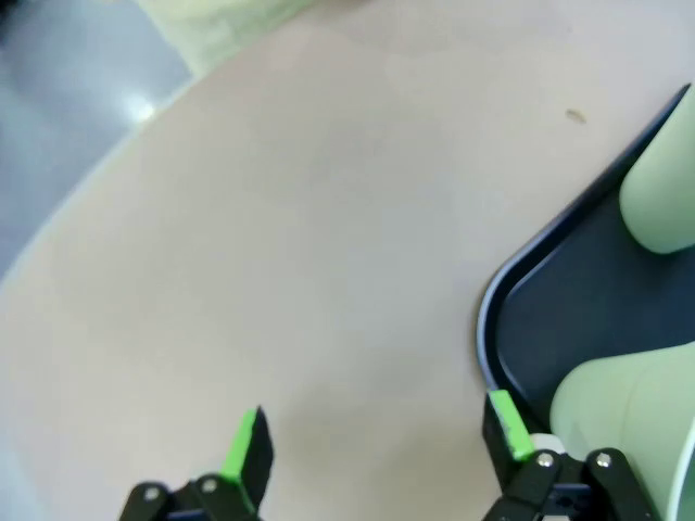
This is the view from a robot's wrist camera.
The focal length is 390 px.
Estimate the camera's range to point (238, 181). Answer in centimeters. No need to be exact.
28 cm.
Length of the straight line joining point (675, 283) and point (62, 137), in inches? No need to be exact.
66 in.
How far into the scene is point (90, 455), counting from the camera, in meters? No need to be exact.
0.26 m.
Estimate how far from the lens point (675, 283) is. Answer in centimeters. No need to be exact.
20 cm.
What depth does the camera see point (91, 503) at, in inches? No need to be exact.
10 in.
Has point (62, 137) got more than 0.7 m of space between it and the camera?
Yes.
